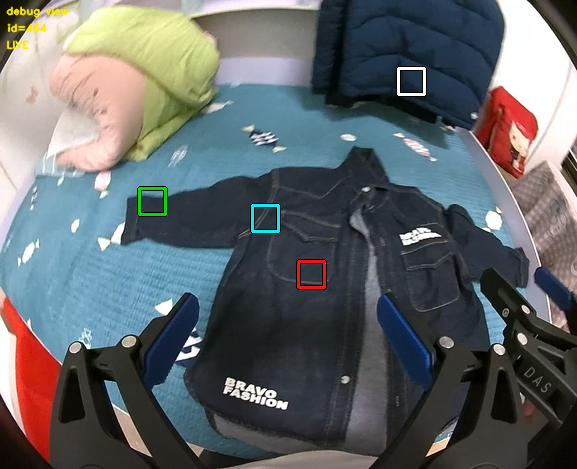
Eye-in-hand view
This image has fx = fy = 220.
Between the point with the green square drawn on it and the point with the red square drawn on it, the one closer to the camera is the point with the red square drawn on it.
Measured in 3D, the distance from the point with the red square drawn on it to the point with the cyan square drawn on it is 142 mm.
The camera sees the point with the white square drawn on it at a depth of 488 mm.
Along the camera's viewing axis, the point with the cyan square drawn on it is 437 mm out.
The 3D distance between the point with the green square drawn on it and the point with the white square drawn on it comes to 811 mm.
